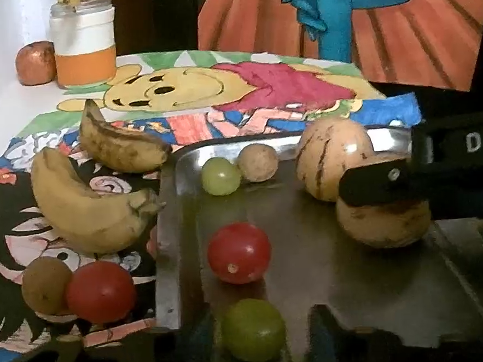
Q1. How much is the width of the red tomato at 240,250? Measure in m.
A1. 0.030 m.

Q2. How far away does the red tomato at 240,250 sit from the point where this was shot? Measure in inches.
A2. 7.4 in.

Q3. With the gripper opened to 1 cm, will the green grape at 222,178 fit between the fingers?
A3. No.

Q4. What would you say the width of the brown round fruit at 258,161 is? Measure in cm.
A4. 2.7 cm.

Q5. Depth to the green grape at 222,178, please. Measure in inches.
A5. 10.1 in.

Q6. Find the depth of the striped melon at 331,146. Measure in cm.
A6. 23.2 cm.

